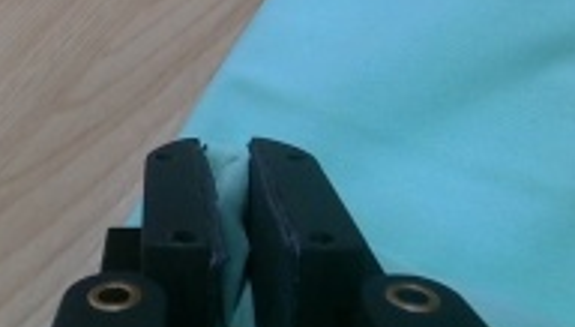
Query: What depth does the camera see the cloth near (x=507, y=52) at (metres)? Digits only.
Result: 0.120
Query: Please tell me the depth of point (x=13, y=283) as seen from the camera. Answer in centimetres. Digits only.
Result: 11.3
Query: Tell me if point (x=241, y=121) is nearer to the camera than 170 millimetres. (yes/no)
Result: yes
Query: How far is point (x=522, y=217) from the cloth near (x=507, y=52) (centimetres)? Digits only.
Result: 3.3
